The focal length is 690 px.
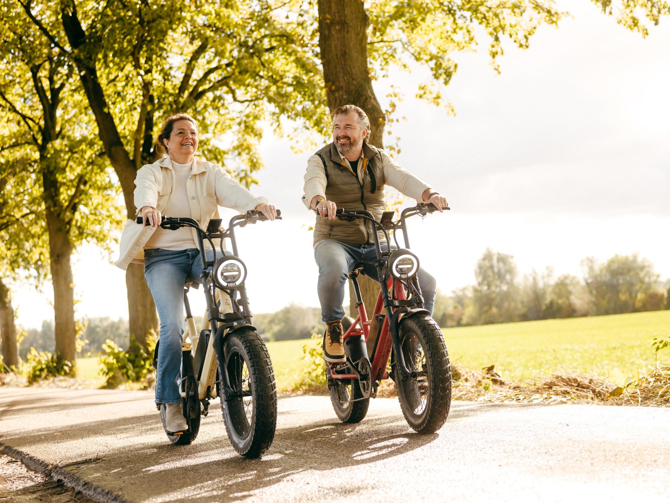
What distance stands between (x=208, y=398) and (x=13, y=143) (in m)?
18.2

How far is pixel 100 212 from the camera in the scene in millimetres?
20648

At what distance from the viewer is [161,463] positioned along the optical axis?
160 inches

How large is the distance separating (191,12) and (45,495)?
11.3m

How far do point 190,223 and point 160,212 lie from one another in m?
0.19

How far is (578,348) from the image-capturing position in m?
24.4

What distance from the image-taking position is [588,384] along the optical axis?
6.43 metres

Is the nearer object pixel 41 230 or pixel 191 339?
pixel 191 339

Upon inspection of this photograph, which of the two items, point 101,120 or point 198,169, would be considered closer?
point 198,169

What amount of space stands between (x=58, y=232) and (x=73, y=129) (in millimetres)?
3119

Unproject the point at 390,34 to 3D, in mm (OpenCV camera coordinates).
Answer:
(1177, -4587, 14649)

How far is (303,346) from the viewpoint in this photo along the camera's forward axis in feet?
32.0

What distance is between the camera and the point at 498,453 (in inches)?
143

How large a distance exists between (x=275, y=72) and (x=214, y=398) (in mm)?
11377

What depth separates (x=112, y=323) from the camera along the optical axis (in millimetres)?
10778

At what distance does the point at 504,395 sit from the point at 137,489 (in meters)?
4.33

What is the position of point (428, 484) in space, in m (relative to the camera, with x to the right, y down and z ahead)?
(0.41, 1.03, 3.05)

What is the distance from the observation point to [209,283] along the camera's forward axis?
438 centimetres

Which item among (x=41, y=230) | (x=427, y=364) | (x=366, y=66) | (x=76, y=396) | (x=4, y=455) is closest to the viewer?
(x=427, y=364)

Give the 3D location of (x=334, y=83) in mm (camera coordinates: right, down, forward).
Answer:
(-5, -2090, 8633)

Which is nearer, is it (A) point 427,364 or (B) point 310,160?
(A) point 427,364

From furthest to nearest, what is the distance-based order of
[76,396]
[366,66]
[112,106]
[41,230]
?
[41,230], [112,106], [76,396], [366,66]

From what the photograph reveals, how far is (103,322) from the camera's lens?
1374cm
